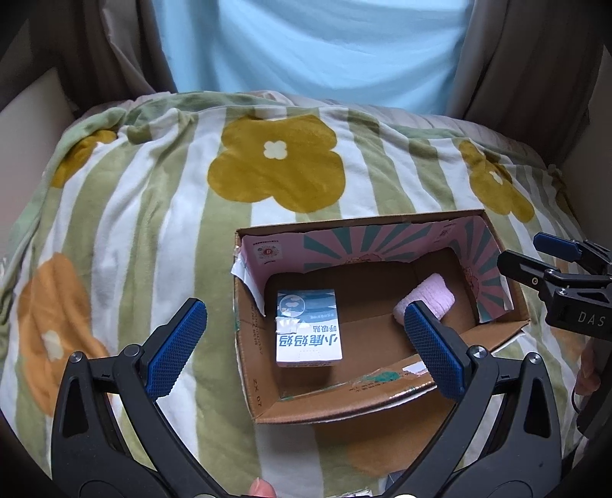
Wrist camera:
what's the real distance point 459,174 to point 313,60
Answer in meters. A rough figure will do.
About 0.62 m, straight-line.
Quick one: depth of point 313,60 (meters)? A rough figure will do.
0.65 m, roughly.
is point 465,170 nearer to camera compared to point 457,318
Reply YES or NO.
NO
Is point 459,174 in excess of 0.19 m from the lens? Reply YES or NO.
YES
In the actual world, point 248,422 is how far from point 189,149 (meters)? A rough figure will do.
Best guess: 0.48 m.
How far are point 390,222 and point 457,318 from each other (meters)? A rough figure will do.
Somewhere around 0.19 m.
Checking: how far is point 248,422 from my camera right now (meters)? A rough figure will do.
Estimated at 0.21 m.
I want to know how far point 189,149 is from the camera. Answer in meters. A rough figure will do.
0.42 m, roughly.
